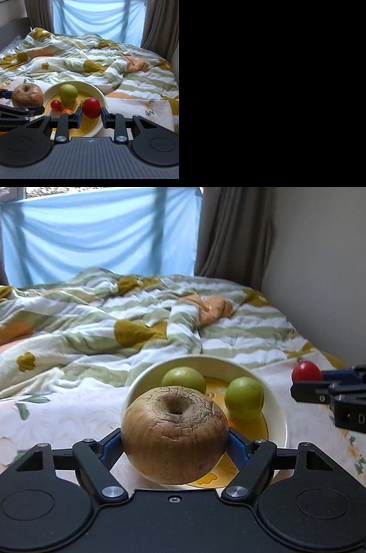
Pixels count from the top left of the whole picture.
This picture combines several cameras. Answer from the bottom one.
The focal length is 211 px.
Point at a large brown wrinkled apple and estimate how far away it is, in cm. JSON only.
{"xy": [174, 432], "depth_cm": 10.6}
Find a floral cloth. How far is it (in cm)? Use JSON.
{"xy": [61, 412], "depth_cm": 24.9}
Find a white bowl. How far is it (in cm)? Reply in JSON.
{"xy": [279, 409], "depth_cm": 24.3}
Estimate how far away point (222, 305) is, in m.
0.82
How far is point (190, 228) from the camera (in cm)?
110.5
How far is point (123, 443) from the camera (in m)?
0.12
